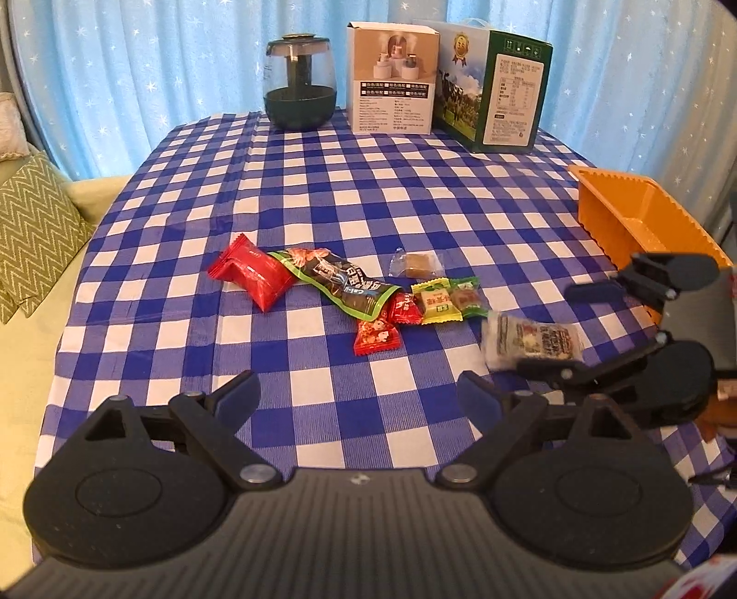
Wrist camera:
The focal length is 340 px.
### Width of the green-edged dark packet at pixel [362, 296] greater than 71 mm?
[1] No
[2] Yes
1

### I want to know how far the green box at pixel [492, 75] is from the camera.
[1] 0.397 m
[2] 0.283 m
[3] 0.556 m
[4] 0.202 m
1

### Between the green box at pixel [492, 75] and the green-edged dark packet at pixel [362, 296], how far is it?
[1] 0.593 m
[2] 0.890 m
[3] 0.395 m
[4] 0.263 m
3

